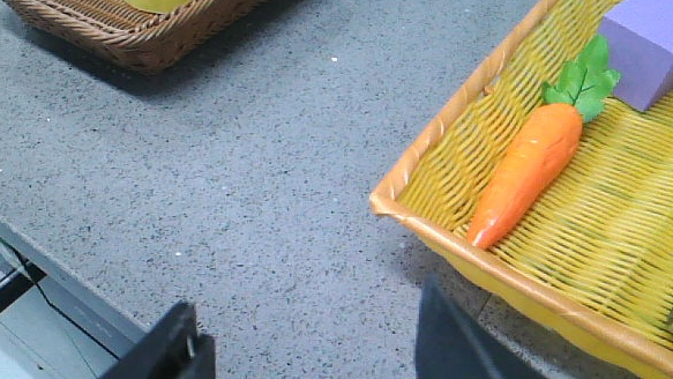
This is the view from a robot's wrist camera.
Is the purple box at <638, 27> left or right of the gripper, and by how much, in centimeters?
23.6 cm to the right
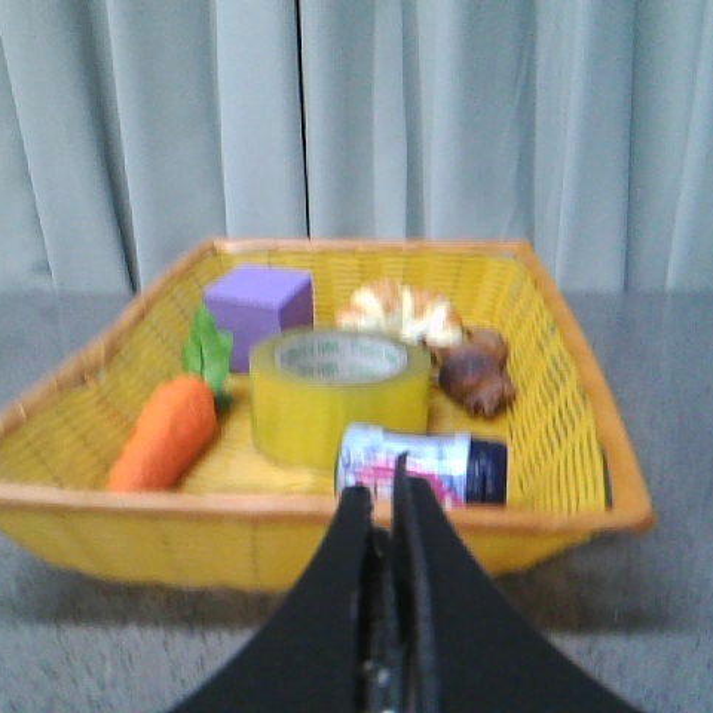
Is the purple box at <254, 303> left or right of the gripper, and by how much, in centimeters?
8.9 cm to the left
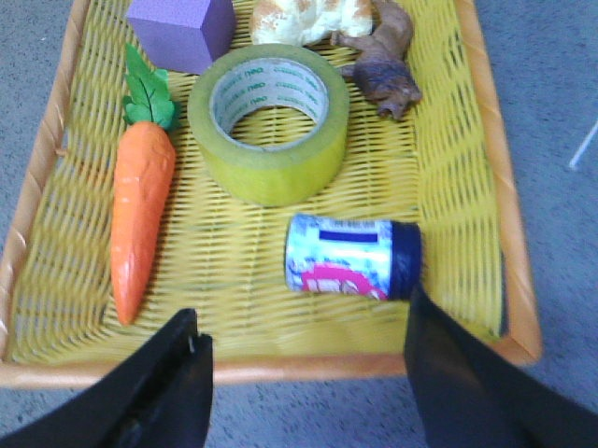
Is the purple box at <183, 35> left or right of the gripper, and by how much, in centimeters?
8.9 cm to the left
